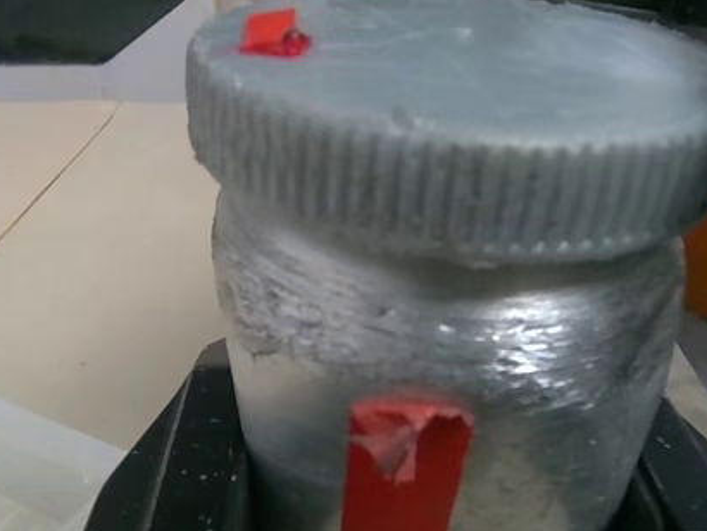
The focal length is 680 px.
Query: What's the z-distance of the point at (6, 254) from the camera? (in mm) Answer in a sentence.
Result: The point at (6, 254) appears at a camera distance of 405 mm.
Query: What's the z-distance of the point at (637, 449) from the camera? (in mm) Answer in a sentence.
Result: The point at (637, 449) appears at a camera distance of 64 mm.
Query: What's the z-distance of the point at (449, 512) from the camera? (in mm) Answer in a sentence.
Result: The point at (449, 512) appears at a camera distance of 58 mm.
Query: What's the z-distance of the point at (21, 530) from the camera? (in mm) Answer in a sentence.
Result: The point at (21, 530) appears at a camera distance of 233 mm.
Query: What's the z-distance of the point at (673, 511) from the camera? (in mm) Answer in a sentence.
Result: The point at (673, 511) appears at a camera distance of 61 mm.
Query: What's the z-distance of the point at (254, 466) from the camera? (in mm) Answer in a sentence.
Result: The point at (254, 466) appears at a camera distance of 66 mm.
